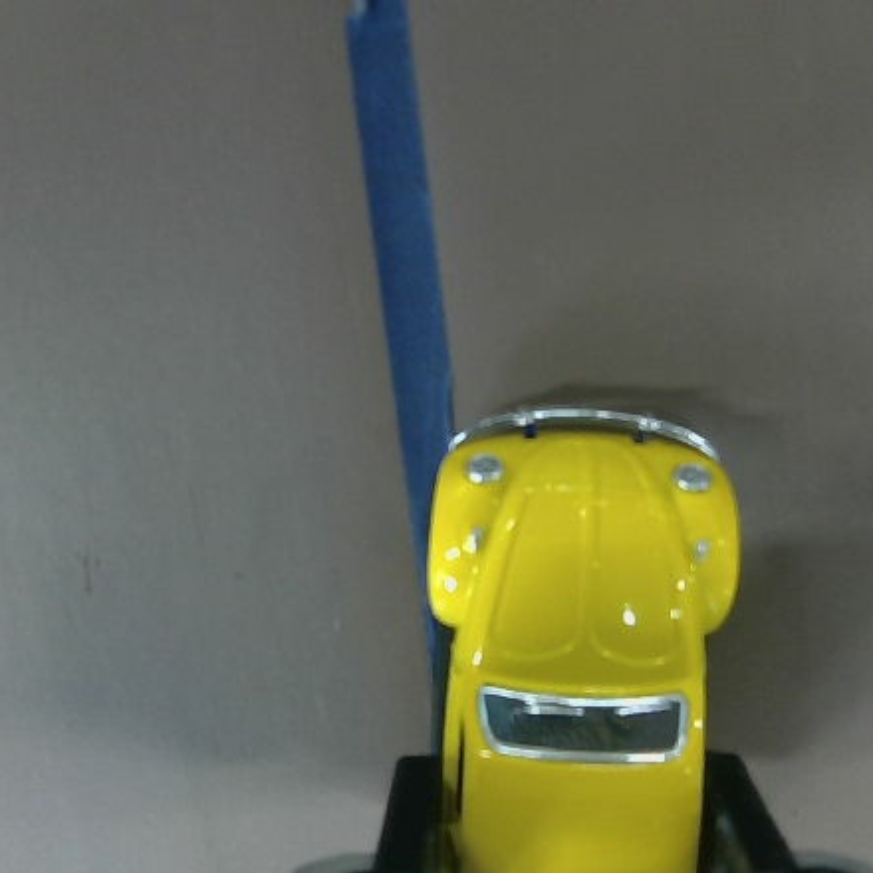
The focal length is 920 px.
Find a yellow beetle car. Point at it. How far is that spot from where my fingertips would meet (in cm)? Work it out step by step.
Where the fingertips would meet: at (566, 809), depth ≈ 16.0 cm
Yellow beetle car: at (584, 560), depth ≈ 12.9 cm
Ahead = object depth - fingertip depth = 12.9 - 16.0 = -3.1 cm
Right of the fingertips ≈ 0.0 cm
Down from the fingertips ≈ -4.6 cm
Straight-line distance = √(ahead² + right² + down²) = √((-3.1)² + 0.0² + (-4.6)²) = 5.5 cm
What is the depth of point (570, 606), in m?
0.13
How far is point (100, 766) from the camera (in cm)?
16.9
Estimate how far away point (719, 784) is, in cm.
13.2
